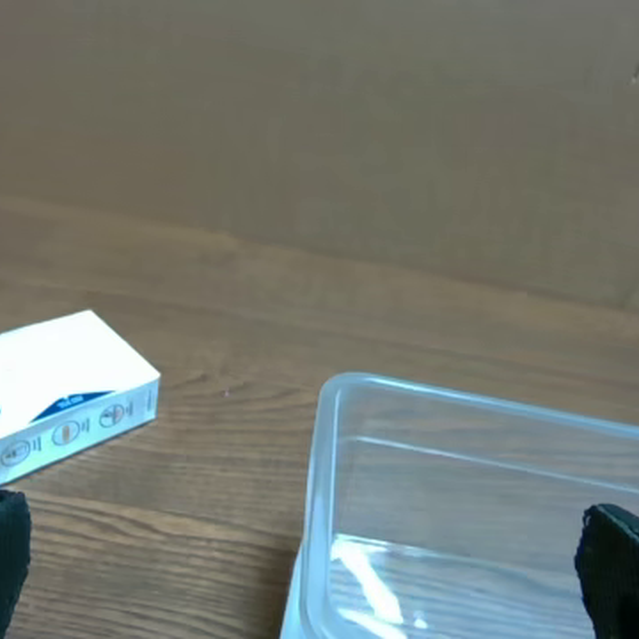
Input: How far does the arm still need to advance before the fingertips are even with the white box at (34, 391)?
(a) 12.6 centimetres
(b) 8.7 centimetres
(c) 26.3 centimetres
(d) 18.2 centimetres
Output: d
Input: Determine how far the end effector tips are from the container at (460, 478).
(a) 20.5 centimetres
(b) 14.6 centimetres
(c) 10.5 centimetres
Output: a
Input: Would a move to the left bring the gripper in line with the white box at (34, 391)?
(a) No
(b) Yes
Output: b
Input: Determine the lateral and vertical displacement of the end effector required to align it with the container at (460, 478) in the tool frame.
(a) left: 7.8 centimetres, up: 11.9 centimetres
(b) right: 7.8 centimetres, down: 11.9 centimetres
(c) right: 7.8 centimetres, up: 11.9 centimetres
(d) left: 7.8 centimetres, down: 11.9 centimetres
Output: b
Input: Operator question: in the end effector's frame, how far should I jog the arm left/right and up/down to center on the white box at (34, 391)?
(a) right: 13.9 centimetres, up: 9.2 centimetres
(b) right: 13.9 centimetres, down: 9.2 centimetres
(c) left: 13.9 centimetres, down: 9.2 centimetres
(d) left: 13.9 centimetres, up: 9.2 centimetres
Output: c
